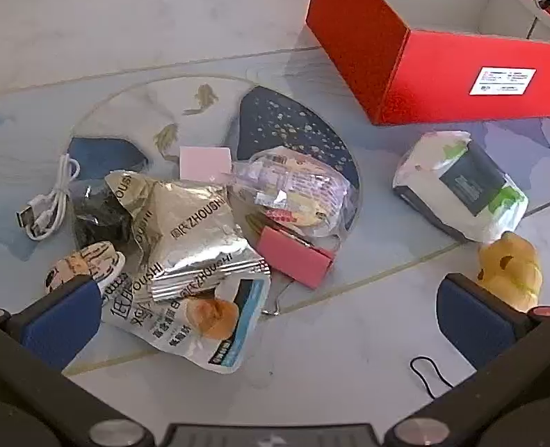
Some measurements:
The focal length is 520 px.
the open red box near [443, 68]-the pink box near [293, 254] closer to camera ... the pink box
closer to viewer the surface at [548, 229] vs the yellow plush toy near [512, 266] ... the yellow plush toy near [512, 266]
the surface at [541, 301] distance to camera ... 15 inches
straight-line distance the open red box near [443, 68] to the pink box near [293, 254] ... 9 inches
which farther the surface at [421, 171] or the surface at [249, 386] ... the surface at [421, 171]
